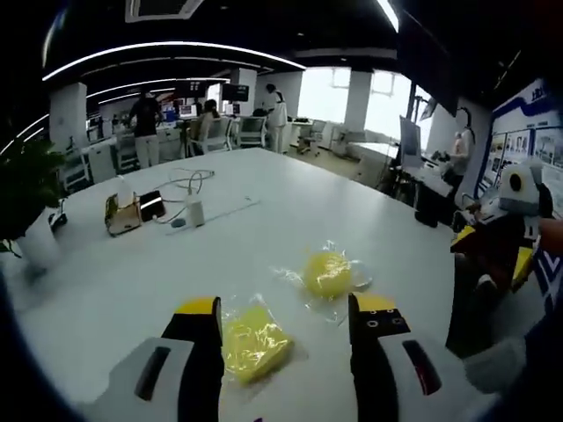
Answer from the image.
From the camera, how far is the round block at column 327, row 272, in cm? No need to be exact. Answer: Close to 28 centimetres.
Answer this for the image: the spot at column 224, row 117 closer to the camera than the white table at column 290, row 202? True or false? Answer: False.
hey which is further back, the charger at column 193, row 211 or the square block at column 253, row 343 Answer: The charger, I'd say.
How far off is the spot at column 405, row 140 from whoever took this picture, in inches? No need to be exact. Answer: About 27 inches.
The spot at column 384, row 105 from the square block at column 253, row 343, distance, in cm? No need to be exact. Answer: About 503 centimetres apart.
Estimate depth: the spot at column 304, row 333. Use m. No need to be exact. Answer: 0.22 metres or so.
